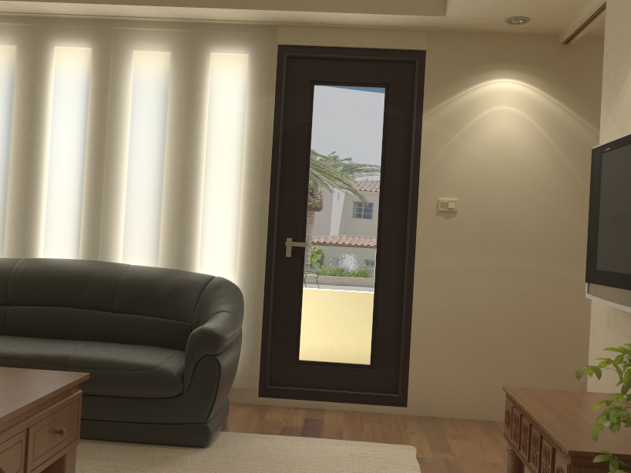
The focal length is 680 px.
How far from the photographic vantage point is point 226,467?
3.38 m

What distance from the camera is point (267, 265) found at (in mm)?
4672

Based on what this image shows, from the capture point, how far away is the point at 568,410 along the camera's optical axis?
2.84 m

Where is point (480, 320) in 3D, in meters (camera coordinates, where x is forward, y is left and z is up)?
(4.59, -1.11, -0.56)

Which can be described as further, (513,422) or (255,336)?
(255,336)

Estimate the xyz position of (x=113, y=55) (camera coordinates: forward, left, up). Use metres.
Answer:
(4.72, 1.40, 1.26)

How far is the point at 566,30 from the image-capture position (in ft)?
14.3

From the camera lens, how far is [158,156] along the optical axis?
470 cm

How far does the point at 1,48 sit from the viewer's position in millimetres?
4770

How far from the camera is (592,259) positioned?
11.0 feet

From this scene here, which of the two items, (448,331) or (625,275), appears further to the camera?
(448,331)

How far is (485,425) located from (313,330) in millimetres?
1288

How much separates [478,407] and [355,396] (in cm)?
82

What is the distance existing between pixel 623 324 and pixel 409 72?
225 centimetres

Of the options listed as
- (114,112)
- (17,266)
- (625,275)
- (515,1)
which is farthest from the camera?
(114,112)

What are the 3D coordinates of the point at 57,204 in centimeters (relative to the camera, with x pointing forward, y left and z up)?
(474, 179, 22)

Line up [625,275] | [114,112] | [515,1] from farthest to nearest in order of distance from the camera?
[114,112] > [515,1] > [625,275]

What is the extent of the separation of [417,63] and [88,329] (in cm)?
276

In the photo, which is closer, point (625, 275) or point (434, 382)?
point (625, 275)

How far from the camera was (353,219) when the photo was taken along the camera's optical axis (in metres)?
4.69

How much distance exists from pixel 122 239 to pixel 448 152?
2301 millimetres

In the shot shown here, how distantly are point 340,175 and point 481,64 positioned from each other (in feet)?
3.96

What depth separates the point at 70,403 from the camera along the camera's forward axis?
9.75 ft
